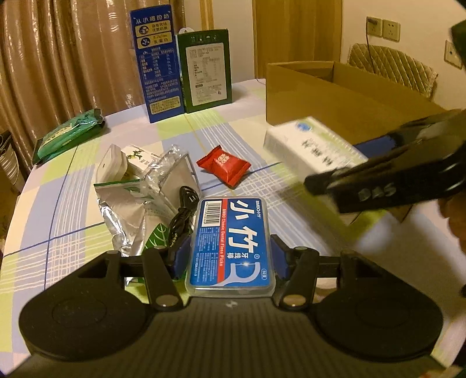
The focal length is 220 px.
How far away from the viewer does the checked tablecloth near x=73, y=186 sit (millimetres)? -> about 312 mm
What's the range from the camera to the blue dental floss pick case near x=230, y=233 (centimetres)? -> about 13.6 cm
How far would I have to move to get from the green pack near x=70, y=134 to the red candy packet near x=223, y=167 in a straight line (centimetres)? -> about 39.8 cm
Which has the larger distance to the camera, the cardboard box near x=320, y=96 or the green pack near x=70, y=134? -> the green pack
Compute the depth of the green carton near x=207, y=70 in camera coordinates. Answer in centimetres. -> about 44.6 cm
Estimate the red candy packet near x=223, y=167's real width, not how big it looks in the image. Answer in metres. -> about 0.038 m
